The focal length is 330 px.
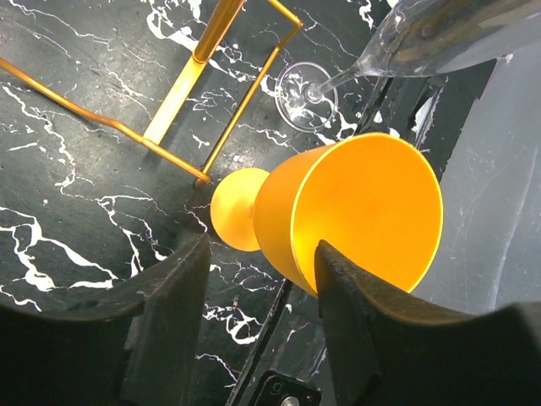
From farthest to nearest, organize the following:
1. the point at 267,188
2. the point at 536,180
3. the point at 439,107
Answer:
the point at 536,180
the point at 439,107
the point at 267,188

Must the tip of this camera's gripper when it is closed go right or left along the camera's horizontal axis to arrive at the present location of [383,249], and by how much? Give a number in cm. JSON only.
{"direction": "right", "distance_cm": 6.9}

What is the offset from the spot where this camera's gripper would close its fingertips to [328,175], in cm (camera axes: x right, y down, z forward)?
(4.1, -3.7, 5.5)

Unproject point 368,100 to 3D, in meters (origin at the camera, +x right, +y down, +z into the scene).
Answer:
(0.110, -0.111, 0.348)

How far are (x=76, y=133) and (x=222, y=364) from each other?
0.227m

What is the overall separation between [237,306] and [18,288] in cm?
16.8

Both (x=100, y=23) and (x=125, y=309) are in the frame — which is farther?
(x=100, y=23)

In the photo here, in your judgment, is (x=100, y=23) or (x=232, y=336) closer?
(x=100, y=23)

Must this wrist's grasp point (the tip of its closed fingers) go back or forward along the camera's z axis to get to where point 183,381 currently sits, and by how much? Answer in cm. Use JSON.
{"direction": "back", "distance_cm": 3.9}

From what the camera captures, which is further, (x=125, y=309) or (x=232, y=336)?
(x=232, y=336)

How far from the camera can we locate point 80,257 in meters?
0.249

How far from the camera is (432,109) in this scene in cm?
38.3

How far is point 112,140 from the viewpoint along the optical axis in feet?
0.836

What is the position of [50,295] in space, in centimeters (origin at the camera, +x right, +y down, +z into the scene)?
(-15.8, 6.7, 24.2)

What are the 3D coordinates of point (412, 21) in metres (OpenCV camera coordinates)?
(0.080, -0.099, 0.177)

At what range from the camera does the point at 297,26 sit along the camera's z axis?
26.9 cm

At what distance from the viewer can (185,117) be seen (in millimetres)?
276

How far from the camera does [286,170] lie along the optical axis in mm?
164

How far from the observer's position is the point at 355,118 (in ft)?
1.122

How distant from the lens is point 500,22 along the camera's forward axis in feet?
0.470

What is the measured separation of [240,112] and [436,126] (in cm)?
24.3

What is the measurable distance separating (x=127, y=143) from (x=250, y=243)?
0.433 ft

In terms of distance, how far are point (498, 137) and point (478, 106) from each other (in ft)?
0.176

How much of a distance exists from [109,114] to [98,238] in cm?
9.5

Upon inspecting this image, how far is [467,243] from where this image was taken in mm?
417

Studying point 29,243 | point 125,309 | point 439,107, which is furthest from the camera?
point 439,107

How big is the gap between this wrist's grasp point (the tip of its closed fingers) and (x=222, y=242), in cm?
14.7
